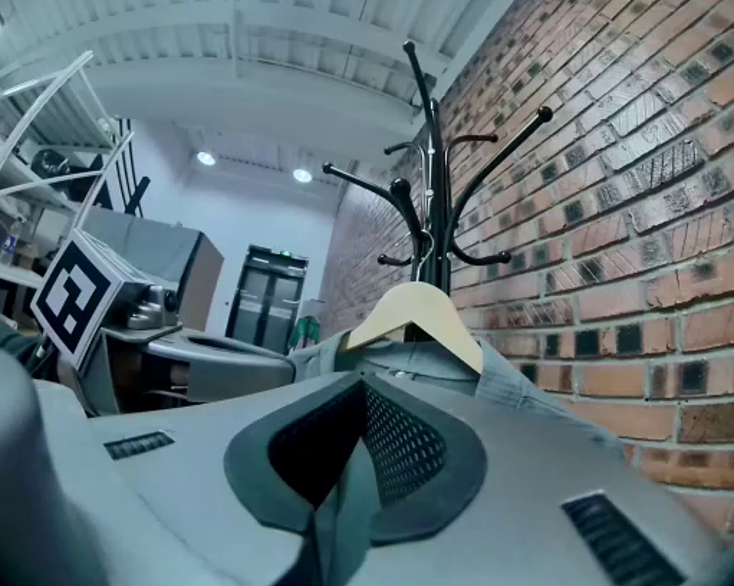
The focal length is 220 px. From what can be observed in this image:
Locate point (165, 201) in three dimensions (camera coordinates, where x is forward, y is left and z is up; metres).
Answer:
(2.843, 3.691, 1.517)

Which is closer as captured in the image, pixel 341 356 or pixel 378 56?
pixel 341 356

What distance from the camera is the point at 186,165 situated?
304.7 cm

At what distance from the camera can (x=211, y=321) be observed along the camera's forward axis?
11.409ft

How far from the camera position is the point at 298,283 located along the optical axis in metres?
3.918

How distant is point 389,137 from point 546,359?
1.566m

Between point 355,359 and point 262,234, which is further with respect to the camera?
point 262,234

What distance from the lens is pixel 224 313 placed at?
139.52 inches

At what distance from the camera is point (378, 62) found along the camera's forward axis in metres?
0.993

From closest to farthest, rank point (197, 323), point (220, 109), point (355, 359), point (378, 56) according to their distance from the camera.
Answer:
point (355, 359)
point (378, 56)
point (220, 109)
point (197, 323)

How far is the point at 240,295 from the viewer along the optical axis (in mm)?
3667

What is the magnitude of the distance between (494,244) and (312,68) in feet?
5.926

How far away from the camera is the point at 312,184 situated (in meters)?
3.874

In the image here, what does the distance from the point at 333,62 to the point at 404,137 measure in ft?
2.607

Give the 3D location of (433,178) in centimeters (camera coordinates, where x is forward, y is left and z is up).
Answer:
(34.6, -12.1, 20.4)

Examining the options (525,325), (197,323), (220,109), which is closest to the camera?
(525,325)

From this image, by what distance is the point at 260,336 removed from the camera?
3778 millimetres

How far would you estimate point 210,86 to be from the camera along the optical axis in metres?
0.912

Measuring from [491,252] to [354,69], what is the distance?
163.8cm

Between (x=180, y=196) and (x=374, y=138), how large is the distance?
169.56 inches

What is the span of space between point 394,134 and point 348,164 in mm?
1806

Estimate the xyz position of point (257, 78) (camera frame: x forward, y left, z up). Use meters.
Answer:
(0.988, 0.799, 1.506)

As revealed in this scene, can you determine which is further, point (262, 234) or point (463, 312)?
point (262, 234)
